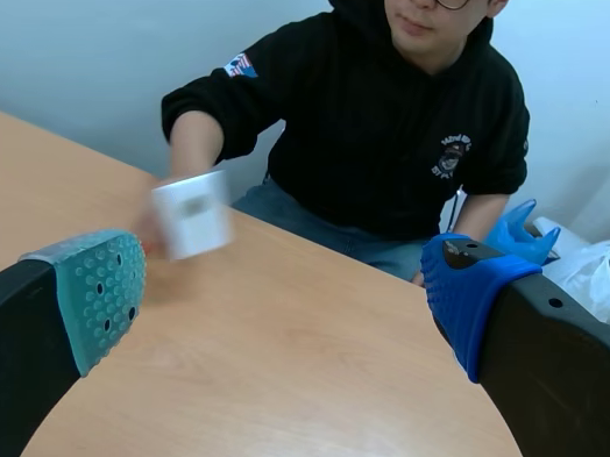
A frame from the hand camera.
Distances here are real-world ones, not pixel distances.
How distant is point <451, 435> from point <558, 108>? around 61.3 inches
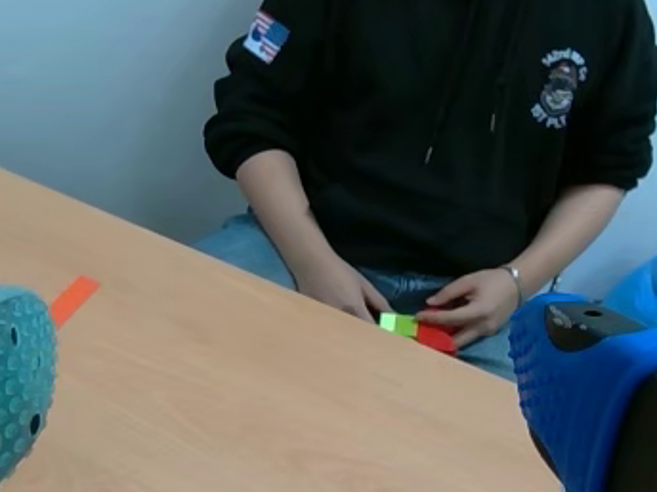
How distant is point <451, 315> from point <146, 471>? around 18.7 inches
